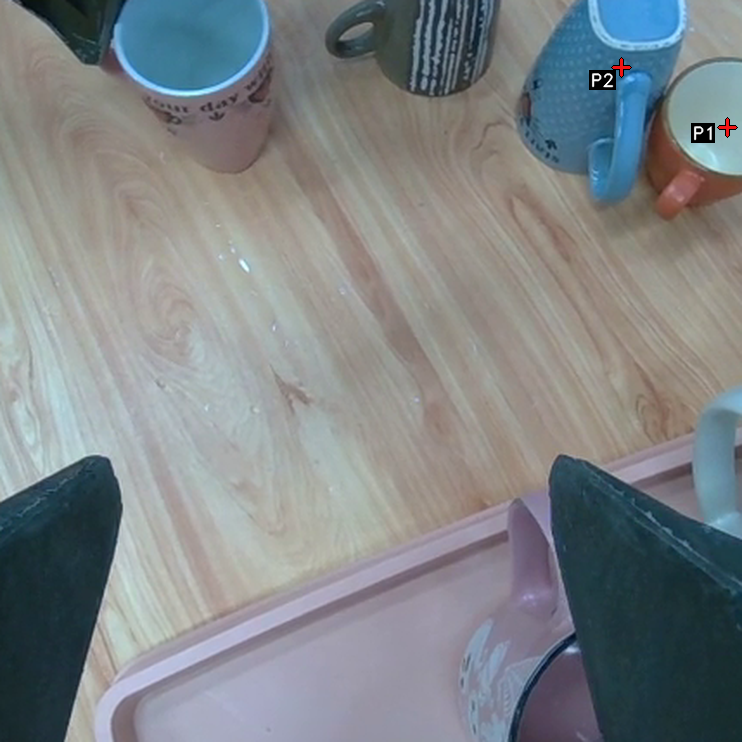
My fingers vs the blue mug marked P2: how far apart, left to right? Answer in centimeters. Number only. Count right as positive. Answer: 13.2
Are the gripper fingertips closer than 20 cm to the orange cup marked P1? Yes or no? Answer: no
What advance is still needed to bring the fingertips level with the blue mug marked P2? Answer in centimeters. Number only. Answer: 23.8
